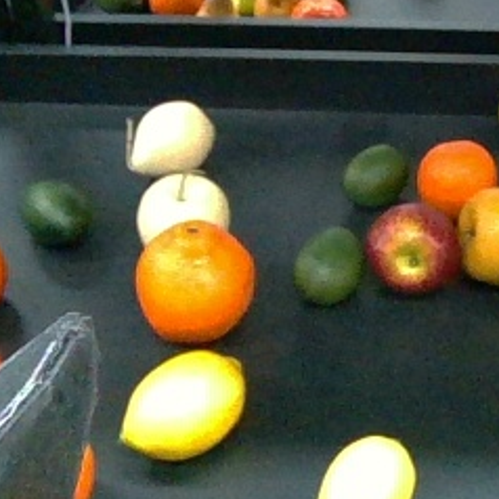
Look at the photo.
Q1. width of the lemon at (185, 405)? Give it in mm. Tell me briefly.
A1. Edge to edge, the lemon at (185, 405) spans 75 millimeters.

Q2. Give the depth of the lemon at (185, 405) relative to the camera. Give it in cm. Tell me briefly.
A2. From the lens, the lemon at (185, 405) is about 57.6 centimeters away.

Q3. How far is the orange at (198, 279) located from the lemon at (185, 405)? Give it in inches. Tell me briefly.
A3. The lemon at (185, 405) lies at a distance from the orange at (198, 279) of about 4.5 inches.

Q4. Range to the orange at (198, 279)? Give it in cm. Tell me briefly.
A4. The estimated depth of the orange at (198, 279) from the camera is 66.0 centimeters.

